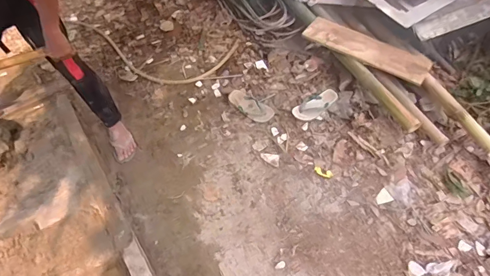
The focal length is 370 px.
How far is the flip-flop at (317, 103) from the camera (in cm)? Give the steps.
Edges: (294, 117), (337, 94)
True size ≈ 24.6 cm
Apparent size = √((337 - 294)² + (117 - 94)²) = 49 px
Distance from the camera = focal length · true size / apparent size = 370 · 24.6 / 49 = 185.8 cm
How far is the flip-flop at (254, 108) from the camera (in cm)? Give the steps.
Edges: (228, 94), (271, 119)
True size ≈ 25.3 cm
Apparent size = √((271 - 228)² + (119 - 94)²) = 50 px
Distance from the camera = focal length · true size / apparent size = 370 · 25.3 / 50 = 187.2 cm
